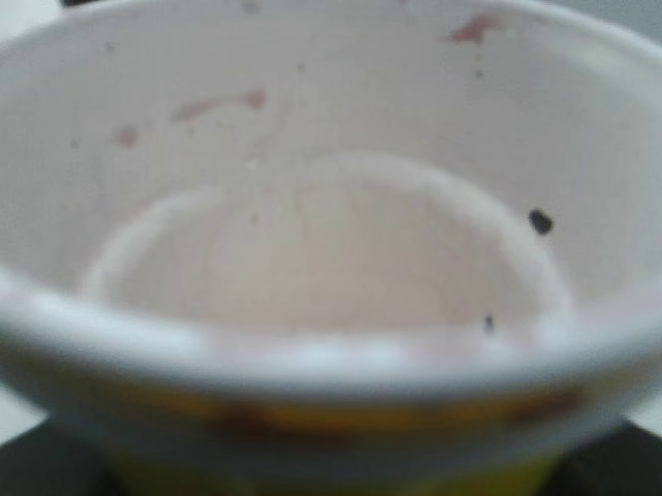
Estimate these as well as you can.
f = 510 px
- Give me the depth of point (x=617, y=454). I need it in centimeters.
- 6.3 cm.
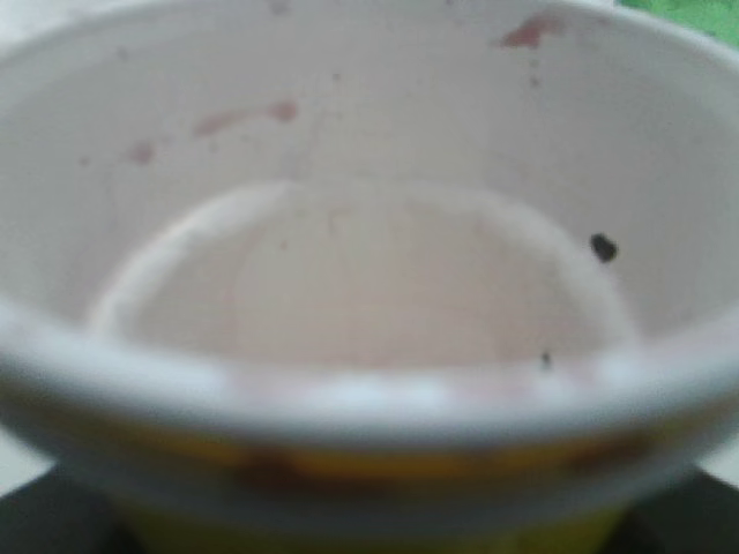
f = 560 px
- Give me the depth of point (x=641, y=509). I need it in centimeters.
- 6.1 cm.
